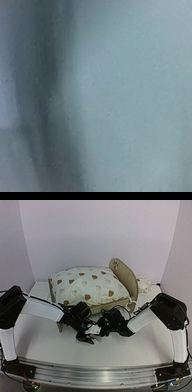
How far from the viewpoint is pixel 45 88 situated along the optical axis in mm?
139

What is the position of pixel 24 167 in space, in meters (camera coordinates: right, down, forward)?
(-0.039, 0.039, 0.175)

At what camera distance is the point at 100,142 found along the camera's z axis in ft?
0.35

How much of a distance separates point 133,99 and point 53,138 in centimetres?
5.8

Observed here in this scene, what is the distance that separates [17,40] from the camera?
16.6 cm

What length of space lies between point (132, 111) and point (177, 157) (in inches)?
0.75

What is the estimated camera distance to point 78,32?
0.11 metres

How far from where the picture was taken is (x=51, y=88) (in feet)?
0.44

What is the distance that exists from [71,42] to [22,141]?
7.8cm

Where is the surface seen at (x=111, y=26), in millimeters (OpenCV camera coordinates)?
(4, -20, 95)

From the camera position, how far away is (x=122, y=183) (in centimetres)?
9.7

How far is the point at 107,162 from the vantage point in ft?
0.34

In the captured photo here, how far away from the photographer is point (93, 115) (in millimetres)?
107

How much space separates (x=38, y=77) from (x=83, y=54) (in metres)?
0.04

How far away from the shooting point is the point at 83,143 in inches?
4.56

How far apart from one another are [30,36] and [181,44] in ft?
0.31

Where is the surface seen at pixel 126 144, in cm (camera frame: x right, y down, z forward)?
(0.9, 1.4, 9.3)

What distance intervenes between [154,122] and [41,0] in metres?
0.08
